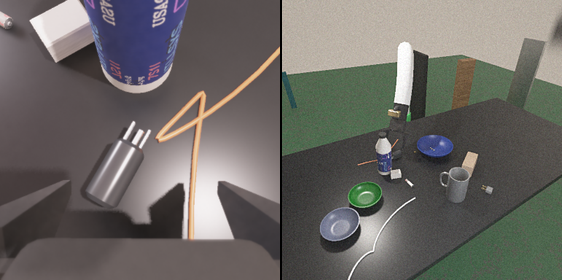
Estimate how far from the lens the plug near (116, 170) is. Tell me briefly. I'd say 6.8 inches.
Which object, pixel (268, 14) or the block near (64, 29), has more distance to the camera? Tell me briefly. I'd go with pixel (268, 14).
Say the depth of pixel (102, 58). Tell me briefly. Close to 7.4 inches.
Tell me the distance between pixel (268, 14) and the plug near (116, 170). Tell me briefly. Straight line: 7.8 inches.
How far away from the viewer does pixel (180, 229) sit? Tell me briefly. Its depth is about 7.8 inches.
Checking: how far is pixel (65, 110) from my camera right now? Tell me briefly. Looks like 8.5 inches.
